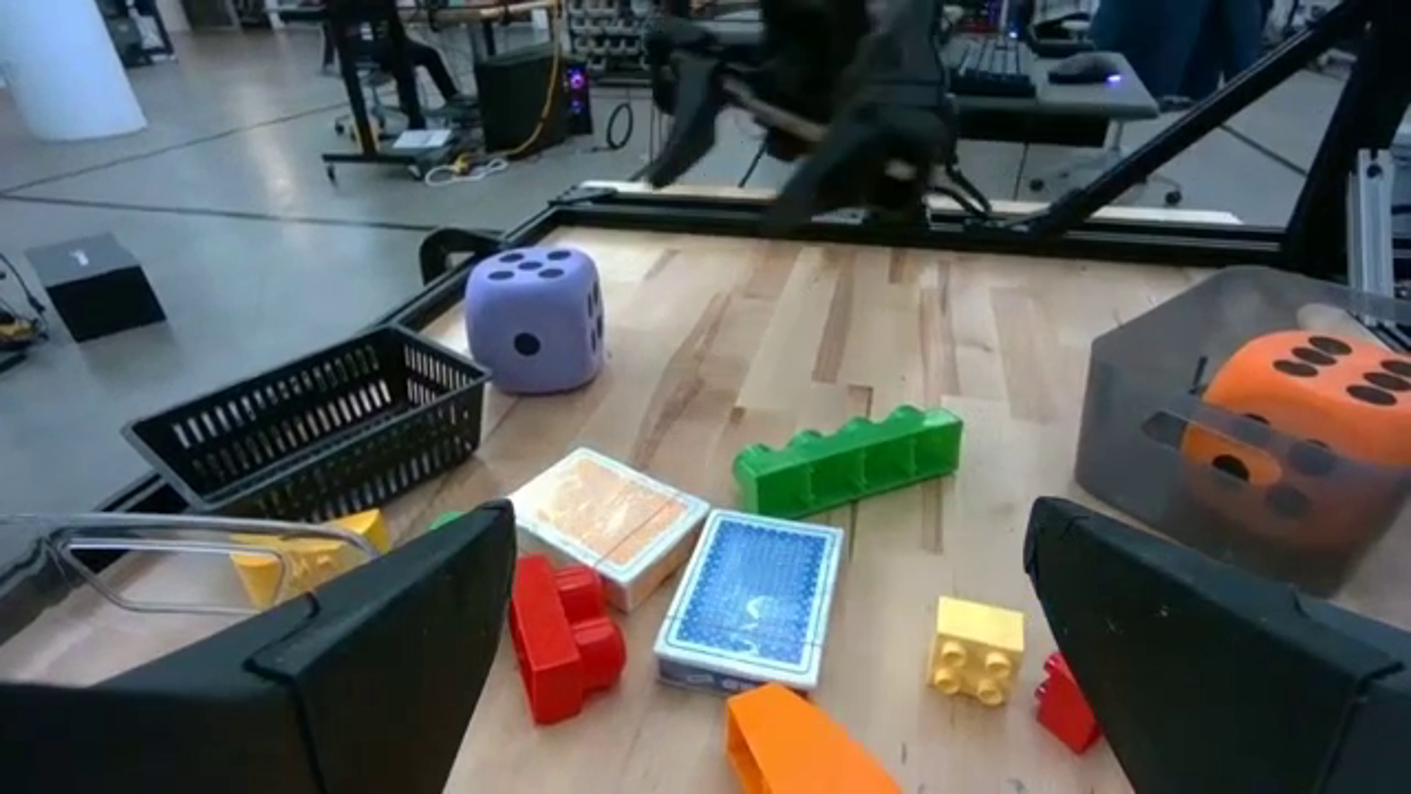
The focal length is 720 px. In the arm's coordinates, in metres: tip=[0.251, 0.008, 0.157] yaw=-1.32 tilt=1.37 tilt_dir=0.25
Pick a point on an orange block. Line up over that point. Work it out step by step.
Orange block: at (790, 750)
Where the gripper would land: below the picture
Error right in the picture ≈ 0.012 m
Error up in the picture ≈ 0.054 m
Picture right, in the arm's axes = (cos(yaw), sin(yaw)) = (cos(-1.32), sin(-1.32)) = (0.248, -0.969)
Picture up, in the arm's axes = (-sin(yaw), cos(yaw)) = (0.969, 0.248)
Move = error right × picture right + error up × picture up = 0.012 × (0.248, -0.969) + 0.054 × (0.969, 0.248) = (0.055, 0.002) m
Target = tip + move = (0.251, 0.008) + (0.055, 0.002) = (0.306, 0.010) m
Length of the move = √(0.055² + 0.002²) = 0.055 m
Lined up before moving (within 0.02 m)? 0.055 ≥ 0.02, so no
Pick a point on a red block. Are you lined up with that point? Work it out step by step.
Red block: at (569, 651)
Where the gripper would land: below the picture
Error right in the picture ≈ -0.067 m
Error up in the picture ≈ 0.097 m
Picture right, in the arm's axes = (cos(yaw), sin(yaw)) = (cos(-1.32), sin(-1.32)) = (0.248, -0.969)
Picture up, in the arm's axes = (-sin(yaw), cos(yaw)) = (0.969, 0.248)
Move = error right × picture right + error up × picture up = -0.067 × (0.248, -0.969) + 0.097 × (0.969, 0.248) = (0.077, 0.089) m
Target = tip + move = (0.251, 0.008) + (0.077, 0.089) = (0.328, 0.097) m
Length of the move = √(0.077² + 0.089²) = 0.118 m
Lined up (within 0.02 m)? 0.118 ≥ 0.02, so no
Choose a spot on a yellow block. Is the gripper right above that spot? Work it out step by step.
Yellow block: at (977, 640)
Where the gripper would land: below the picture
Error right in the picture ≈ 0.086 m
Error up in the picture ≈ 0.098 m
Picture right, in the arm's axes = (cos(yaw), sin(yaw)) = (cos(-1.32), sin(-1.32)) = (0.248, -0.969)
Picture up, in the arm's axes = (-sin(yaw), cos(yaw)) = (0.969, 0.248)
Move = error right × picture right + error up × picture up = 0.086 × (0.248, -0.969) + 0.098 × (0.969, 0.248) = (0.116, -0.059) m
Target = tip + move = (0.251, 0.008) + (0.116, -0.059) = (0.367, -0.051) m
Length of the move = √(0.116² + (-0.059)²) = 0.130 m
Lined up (within 0.02 m)? 0.130 ≥ 0.02, so no
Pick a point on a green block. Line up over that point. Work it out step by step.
Green block: at (878, 455)
Where the gripper would land: below the picture
Error right in the picture ≈ 0.074 m
Error up in the picture ≈ 0.225 m
Picture right, in the arm's axes = (cos(yaw), sin(yaw)) = (cos(-1.32), sin(-1.32)) = (0.248, -0.969)
Picture up, in the arm's axes = (-sin(yaw), cos(yaw)) = (0.969, 0.248)
Move = error right × picture right + error up × picture up = 0.074 × (0.248, -0.969) + 0.225 × (0.969, 0.248) = (0.236, -0.016) m
Target = tip + move = (0.251, 0.008) + (0.236, -0.016) = (0.487, -0.008) m
Length of the move = √(0.236² + (-0.016)²) = 0.237 m
Lined up before moving (within 0.02 m)? 0.237 ≥ 0.02, so no
